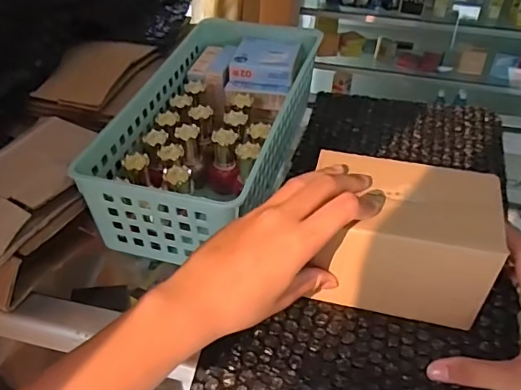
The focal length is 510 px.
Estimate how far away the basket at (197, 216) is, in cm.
47.6
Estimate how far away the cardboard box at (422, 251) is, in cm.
37.5
